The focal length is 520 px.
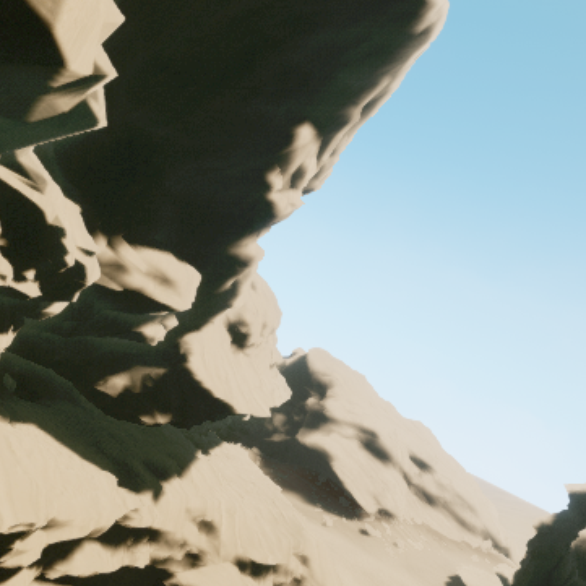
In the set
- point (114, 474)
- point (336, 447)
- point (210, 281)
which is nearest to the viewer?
point (114, 474)

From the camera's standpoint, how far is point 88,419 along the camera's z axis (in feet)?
108

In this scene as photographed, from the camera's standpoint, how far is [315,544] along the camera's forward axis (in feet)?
131

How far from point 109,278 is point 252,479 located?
85.5ft

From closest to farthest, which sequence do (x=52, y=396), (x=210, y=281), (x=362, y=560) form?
(x=210, y=281)
(x=52, y=396)
(x=362, y=560)

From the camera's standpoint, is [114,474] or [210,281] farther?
[210,281]

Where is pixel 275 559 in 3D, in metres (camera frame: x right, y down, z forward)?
(-1.44, 15.77, 34.53)

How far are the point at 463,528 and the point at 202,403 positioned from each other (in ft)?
224

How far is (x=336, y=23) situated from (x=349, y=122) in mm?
8044

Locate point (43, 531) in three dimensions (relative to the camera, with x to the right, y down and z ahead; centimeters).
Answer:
(-991, 918, 2086)

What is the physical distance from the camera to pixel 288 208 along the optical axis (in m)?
30.4

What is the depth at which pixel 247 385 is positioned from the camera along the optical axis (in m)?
35.3

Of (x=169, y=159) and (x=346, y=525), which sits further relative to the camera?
(x=346, y=525)

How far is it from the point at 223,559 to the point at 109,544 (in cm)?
842

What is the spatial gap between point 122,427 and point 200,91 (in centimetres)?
2379

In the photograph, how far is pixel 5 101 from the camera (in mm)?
8416

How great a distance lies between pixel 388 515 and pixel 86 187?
70.4 meters

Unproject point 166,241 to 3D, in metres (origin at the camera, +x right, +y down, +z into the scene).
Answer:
(-7.07, -2.95, 27.83)

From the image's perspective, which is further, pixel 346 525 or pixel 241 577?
pixel 346 525

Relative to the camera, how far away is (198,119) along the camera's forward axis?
23400 mm

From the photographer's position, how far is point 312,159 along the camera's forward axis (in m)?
30.8

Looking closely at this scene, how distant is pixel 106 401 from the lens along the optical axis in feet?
97.1

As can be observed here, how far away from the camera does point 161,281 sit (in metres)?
24.4
